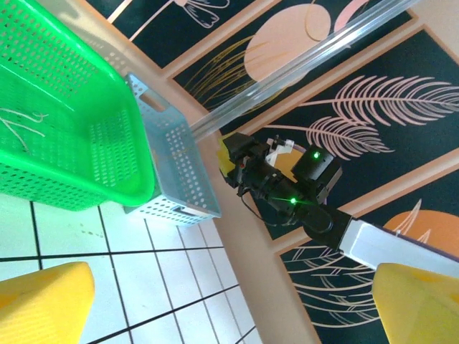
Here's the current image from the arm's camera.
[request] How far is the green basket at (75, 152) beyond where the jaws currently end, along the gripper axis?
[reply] about 32.5 cm
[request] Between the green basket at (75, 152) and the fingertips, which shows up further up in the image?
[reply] the green basket at (75, 152)
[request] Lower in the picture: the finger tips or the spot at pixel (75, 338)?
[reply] the spot at pixel (75, 338)
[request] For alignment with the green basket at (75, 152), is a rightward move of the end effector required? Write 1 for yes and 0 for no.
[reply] 0
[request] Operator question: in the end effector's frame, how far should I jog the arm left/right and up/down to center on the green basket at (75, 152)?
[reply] 23.4 cm to the left, 8.8 cm down
